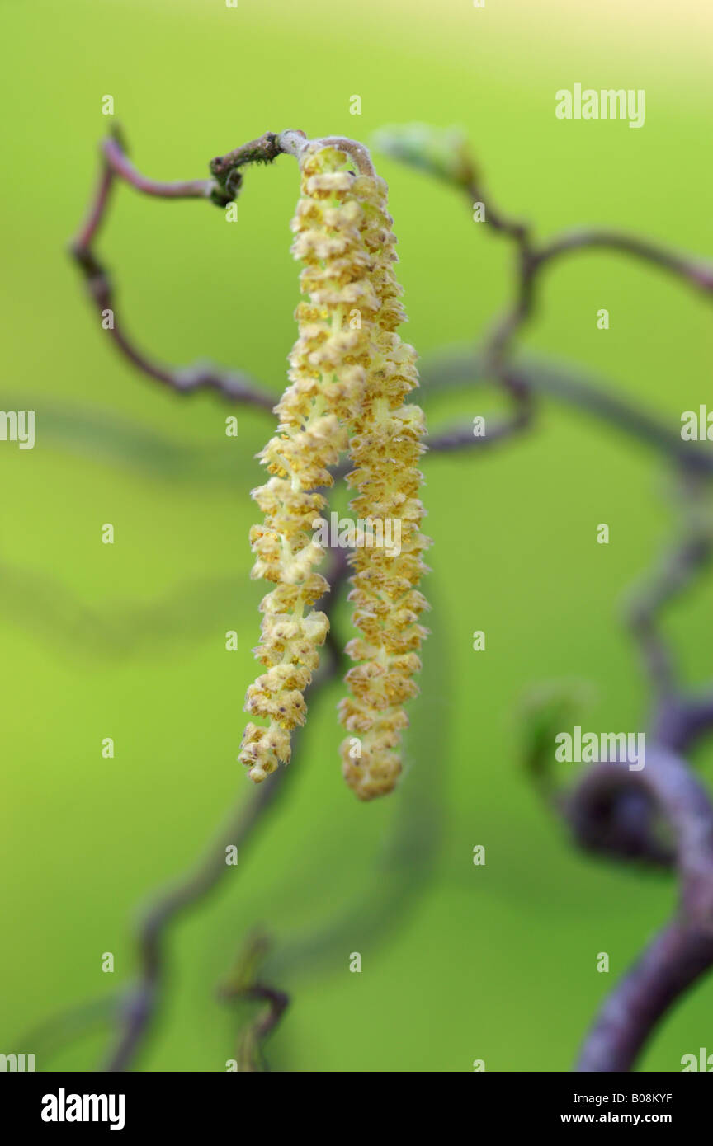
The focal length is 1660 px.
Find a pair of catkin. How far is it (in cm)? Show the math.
Location: (382, 479)
Edge pixels: (345, 144), (350, 786)
Size in the image = √((350 - 345)² + (786 - 144)²) = 642 px
Real size ≈ 6.0 cm
Distance from the camera = focal length · real size / size in the image = 1660 · 6.0 / 642 = 15.5 cm
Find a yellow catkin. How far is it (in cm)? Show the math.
Location: (313, 434)
Edge pixels: (262, 778), (345, 155)
Size in the image = √((345 - 262)² + (778 - 155)²) = 629 px
Real size ≈ 5.7 cm
Distance from the camera = focal length · real size / size in the image = 1660 · 5.7 / 629 = 15.0 cm
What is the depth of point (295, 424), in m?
0.15
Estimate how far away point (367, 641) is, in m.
0.16
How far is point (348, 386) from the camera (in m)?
0.15
